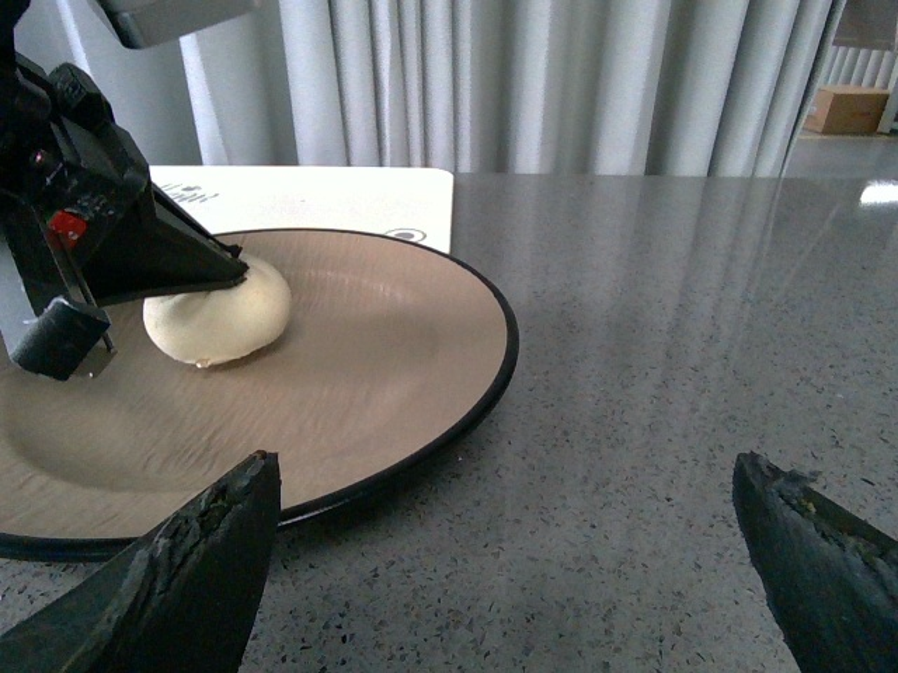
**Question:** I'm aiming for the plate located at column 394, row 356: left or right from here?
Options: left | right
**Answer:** left

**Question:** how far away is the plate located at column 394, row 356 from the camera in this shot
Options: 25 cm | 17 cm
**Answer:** 25 cm

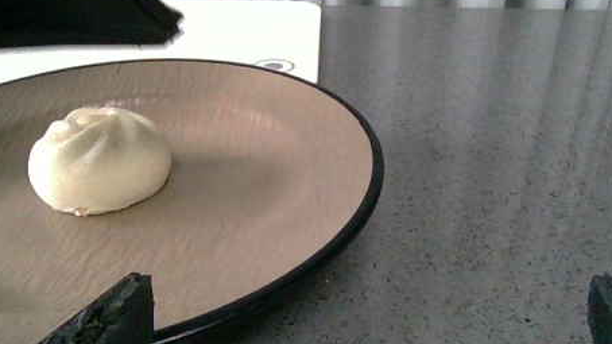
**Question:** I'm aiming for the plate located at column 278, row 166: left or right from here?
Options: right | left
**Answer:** left

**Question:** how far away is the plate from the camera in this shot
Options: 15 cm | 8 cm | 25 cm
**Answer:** 25 cm

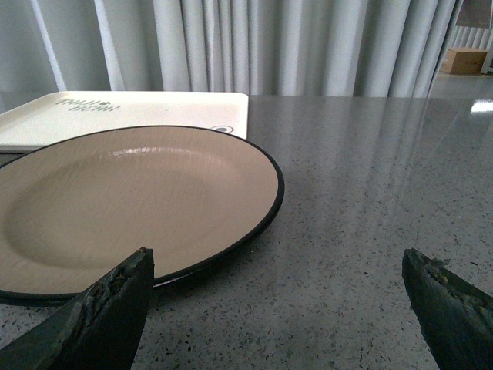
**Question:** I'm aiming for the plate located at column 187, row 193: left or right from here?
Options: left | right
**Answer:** left

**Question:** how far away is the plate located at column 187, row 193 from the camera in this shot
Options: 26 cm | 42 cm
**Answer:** 26 cm

